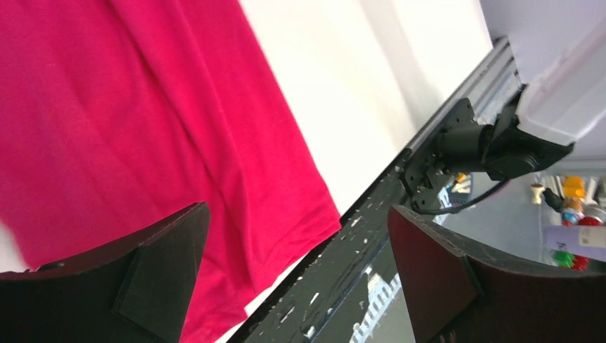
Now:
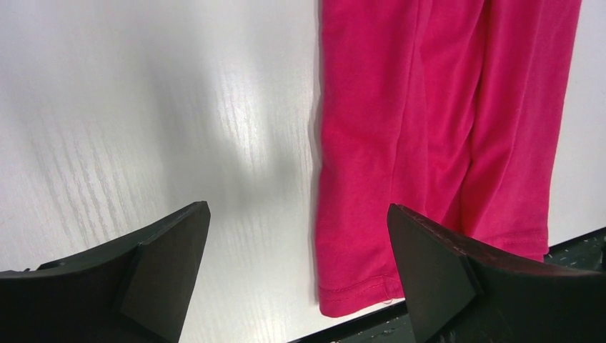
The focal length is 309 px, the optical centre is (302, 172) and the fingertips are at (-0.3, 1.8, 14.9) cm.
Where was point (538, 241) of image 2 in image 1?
[327, 214]
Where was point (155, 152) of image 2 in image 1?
out of view
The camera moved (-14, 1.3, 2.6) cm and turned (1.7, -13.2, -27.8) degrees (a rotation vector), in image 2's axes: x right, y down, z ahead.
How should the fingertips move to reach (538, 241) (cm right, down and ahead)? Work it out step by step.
In image 1: (327, 214)
Lens distortion: small
Corrected for the turn = (327, 214) rotated by (-1.7, 13.2, 27.8) degrees = (372, 249)
Shift in x = 372 - 538 = -166 px
Pixels from centre = 372 - 302 = 70 px
Depth = (focal length * move right - pixels from centre * move ahead) / shift = (309 * (-14) - 70 * 2.6) / (-166) = (-4326 - 182) / (-166) = -4508 / (-166) = 27.2 cm
Right of the camera ~ 21.0 cm
Down from the camera ~ 6.2 cm
From the fingertips = (right, down, depth) - fingertips = (21.0, 6.2, 27.2) - (-0.3, 1.8, 14.9) = (21.3, 4.4, 12.3) cm
Between the fingers? no
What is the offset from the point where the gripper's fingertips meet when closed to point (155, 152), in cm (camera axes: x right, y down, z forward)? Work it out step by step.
In image 1: out of view, so can't triangulate
Depth ~ 16.8 cm
Right of the camera = (x - centre x) * depth / focal length = (155 - 302) * 16.8 / 309 = -8.0 cm
Down from the camera = (y - centre y) * depth / focal length = (152 - 172) * 16.8 / 309 = -1.1 cm
From the fingertips = (right, down, depth) - fingertips = (-8.0, -1.1, 16.8) - (-0.3, 1.8, 14.9) = (-7.7, -2.9, 1.9) cm
Between the fingers? no
